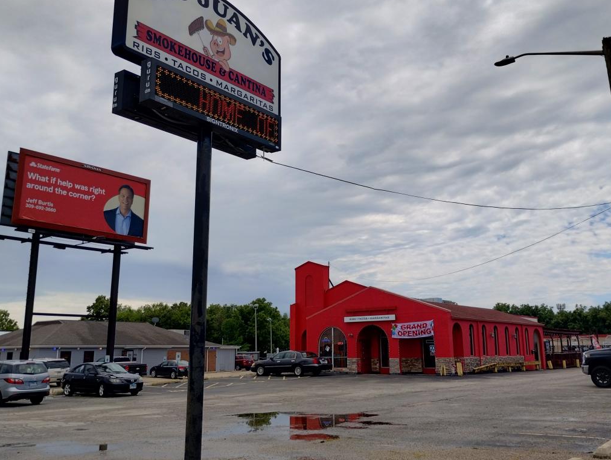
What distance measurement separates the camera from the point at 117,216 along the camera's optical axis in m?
32.1

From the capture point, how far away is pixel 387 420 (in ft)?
43.6

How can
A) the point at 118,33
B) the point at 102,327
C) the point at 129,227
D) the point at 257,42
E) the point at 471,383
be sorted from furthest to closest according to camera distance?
1. the point at 102,327
2. the point at 129,227
3. the point at 471,383
4. the point at 257,42
5. the point at 118,33

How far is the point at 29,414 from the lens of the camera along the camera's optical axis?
1692 centimetres

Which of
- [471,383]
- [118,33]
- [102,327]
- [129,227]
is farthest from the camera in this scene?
[102,327]

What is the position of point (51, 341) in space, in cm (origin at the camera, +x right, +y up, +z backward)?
(-2130, -938, -4721)

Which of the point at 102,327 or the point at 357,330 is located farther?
the point at 102,327

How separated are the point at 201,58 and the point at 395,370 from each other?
111 ft

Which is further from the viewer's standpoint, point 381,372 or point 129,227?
point 381,372

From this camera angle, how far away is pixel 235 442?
10740 millimetres

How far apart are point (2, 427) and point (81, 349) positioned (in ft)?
123

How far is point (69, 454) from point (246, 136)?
6428 mm

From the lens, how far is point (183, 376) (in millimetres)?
40631

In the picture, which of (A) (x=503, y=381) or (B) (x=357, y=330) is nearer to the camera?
(A) (x=503, y=381)

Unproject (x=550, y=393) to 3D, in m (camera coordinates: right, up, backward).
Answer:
(8.49, -5.67, -18.90)

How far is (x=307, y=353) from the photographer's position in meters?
36.4

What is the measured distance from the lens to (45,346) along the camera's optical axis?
4631 centimetres

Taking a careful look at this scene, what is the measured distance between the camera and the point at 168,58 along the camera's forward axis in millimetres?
7223

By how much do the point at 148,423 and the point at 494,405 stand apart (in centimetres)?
947

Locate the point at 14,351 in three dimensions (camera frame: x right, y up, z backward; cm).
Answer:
(-2436, -1016, -4719)

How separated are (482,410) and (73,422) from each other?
1071 centimetres

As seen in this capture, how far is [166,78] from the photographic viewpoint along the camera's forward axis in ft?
22.6

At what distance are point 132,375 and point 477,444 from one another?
58.0ft
